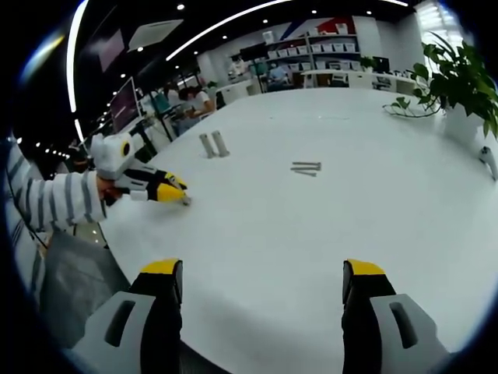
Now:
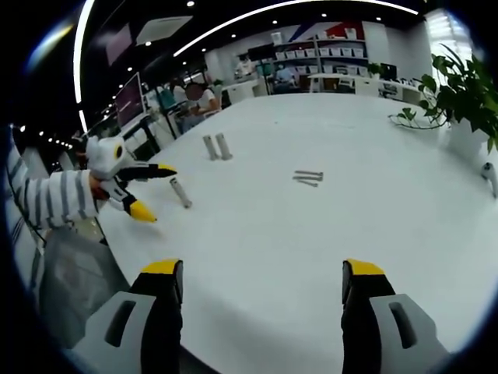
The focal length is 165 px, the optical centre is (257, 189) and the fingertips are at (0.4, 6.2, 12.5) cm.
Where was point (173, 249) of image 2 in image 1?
[173, 249]
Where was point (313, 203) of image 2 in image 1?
[311, 195]
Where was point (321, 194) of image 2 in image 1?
[319, 185]
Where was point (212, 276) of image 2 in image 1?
[212, 273]
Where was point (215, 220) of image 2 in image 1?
[215, 216]
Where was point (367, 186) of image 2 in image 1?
[365, 174]
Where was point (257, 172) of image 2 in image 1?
[254, 167]
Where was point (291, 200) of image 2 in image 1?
[289, 191]
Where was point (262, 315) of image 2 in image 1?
[264, 311]
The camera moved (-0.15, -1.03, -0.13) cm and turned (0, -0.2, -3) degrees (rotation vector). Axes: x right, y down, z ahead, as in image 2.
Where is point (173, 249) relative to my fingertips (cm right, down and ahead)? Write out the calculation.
Match in image 1: (173, 249)
Lens distortion: too large to triangulate
Depth ≈ 22.1 cm
Right of the camera ≈ -12.9 cm
Down from the camera ≈ 9.3 cm
From the fingertips = (right, down, depth) - fingertips = (-12.9, 9.3, 22.1) - (0.4, 6.2, 12.5) = (-13.3, 3.1, 9.6) cm
Between the fingers? no
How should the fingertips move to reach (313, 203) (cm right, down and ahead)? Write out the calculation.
Match in image 1: (311, 195)
Lens distortion: small
Without the rotation = (311, 195) rotated by (0, 0.2, 3) degrees = (311, 198)
Disparity in y = 198 - 203 = -5 px, too small to triangulate
Depth ≈ 23.2 cm
Right of the camera ≈ 8.2 cm
Down from the camera ≈ 2.0 cm
From the fingertips = (right, down, depth) - fingertips = (8.2, 2.0, 23.2) - (0.4, 6.2, 12.5) = (7.8, -4.2, 10.7) cm
Between the fingers? no
